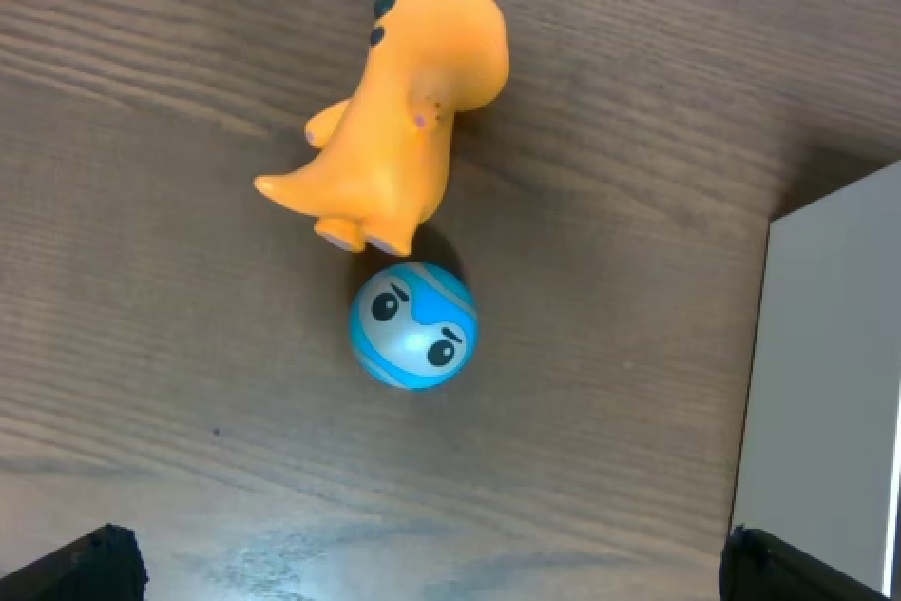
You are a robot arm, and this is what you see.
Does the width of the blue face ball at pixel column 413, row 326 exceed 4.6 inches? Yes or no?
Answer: no
